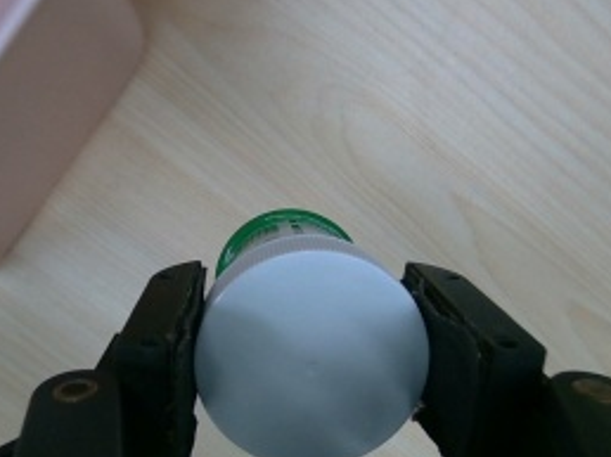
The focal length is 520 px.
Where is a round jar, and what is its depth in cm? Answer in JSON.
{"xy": [306, 339], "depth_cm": 8.0}
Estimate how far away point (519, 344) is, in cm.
6.9
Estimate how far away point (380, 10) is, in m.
0.232
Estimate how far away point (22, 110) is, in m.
0.145
